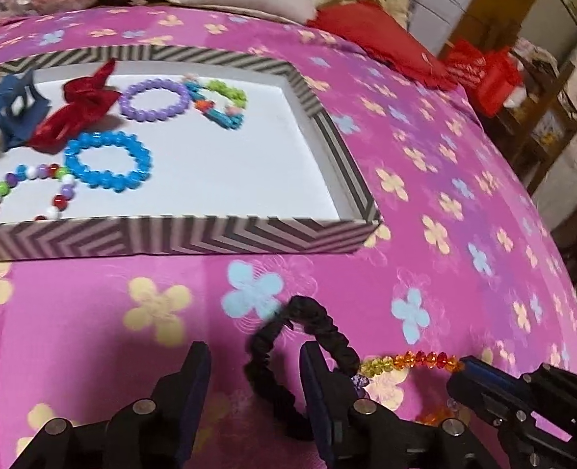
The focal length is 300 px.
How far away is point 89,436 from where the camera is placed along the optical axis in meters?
0.06

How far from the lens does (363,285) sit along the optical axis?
0.649 feet

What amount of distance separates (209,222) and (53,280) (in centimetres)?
9.4

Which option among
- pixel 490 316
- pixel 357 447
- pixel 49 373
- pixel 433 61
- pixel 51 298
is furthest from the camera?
pixel 433 61

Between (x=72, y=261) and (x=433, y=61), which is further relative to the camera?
(x=433, y=61)

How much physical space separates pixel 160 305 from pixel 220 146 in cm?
13.6

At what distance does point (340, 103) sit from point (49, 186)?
1.093 feet

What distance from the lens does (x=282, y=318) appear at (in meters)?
0.15

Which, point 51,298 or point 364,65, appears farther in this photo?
point 364,65

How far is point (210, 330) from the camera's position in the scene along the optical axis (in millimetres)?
144

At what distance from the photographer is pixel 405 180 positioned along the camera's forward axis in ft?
0.99

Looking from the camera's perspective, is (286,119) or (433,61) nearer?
(286,119)

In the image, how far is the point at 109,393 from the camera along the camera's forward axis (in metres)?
0.11

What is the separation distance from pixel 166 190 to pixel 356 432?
174 mm

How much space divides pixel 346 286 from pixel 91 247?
15.4 cm

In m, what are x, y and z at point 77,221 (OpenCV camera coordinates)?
(-0.093, -0.009, 0.111)

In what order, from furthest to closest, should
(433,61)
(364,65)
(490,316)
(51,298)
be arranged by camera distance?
(433,61)
(364,65)
(490,316)
(51,298)

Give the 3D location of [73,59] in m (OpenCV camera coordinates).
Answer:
(-0.208, -0.190, 0.211)

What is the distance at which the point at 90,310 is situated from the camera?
0.413ft

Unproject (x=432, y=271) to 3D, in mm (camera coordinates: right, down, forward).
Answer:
(124, 28, 236)

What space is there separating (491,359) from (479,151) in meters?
0.47

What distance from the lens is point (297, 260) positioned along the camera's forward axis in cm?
19.0

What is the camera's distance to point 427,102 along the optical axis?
549 mm
